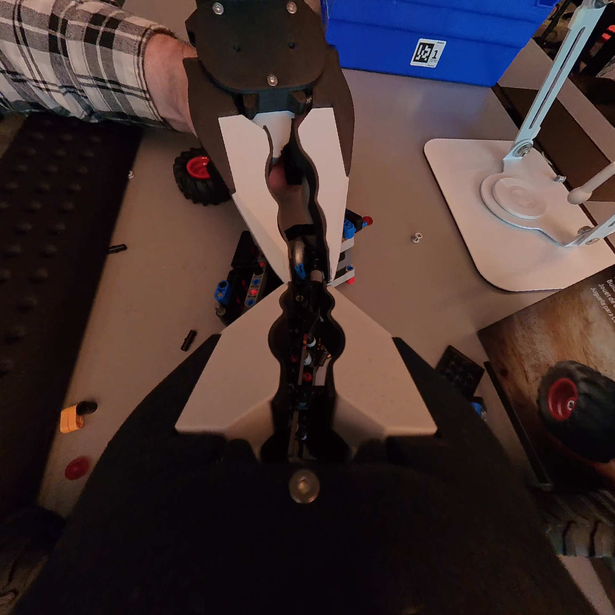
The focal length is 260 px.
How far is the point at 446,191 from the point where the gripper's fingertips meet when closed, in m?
0.244

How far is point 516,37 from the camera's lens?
1.170ft

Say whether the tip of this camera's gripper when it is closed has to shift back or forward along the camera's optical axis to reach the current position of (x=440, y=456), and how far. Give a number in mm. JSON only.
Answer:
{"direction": "back", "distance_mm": 94}

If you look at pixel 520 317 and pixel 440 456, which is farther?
pixel 520 317

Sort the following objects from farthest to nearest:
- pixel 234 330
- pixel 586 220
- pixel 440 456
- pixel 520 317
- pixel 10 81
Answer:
pixel 586 220
pixel 10 81
pixel 520 317
pixel 234 330
pixel 440 456

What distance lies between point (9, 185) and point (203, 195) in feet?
0.498

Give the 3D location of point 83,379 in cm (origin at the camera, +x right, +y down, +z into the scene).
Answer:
(-15.4, 4.9, 17.7)

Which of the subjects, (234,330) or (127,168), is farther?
(127,168)

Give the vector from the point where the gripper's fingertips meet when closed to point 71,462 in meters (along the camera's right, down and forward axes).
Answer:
(-0.141, 0.107, 0.001)

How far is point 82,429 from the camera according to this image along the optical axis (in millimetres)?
165

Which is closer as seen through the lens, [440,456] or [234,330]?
[440,456]

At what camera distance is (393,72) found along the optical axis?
1.309 ft

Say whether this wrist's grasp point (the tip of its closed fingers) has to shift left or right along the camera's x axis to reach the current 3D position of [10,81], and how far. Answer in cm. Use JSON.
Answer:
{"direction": "left", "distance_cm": 25.4}

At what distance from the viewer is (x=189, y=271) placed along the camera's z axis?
0.727 ft

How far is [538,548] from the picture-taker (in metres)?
0.045

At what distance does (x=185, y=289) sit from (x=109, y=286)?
0.059 metres

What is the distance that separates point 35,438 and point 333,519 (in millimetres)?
200

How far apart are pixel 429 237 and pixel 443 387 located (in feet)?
0.762

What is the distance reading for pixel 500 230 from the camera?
277 mm

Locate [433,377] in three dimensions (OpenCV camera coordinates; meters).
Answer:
(0.038, 0.021, 0.077)

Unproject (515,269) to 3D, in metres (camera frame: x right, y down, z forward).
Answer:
(0.206, -0.038, 0.256)

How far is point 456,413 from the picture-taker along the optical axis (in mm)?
67

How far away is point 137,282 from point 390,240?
0.762 feet

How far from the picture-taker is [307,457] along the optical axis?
0.120 m

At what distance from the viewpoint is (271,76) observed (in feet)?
0.467

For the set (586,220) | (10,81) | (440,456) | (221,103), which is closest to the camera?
(440,456)

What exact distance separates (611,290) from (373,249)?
0.519 feet
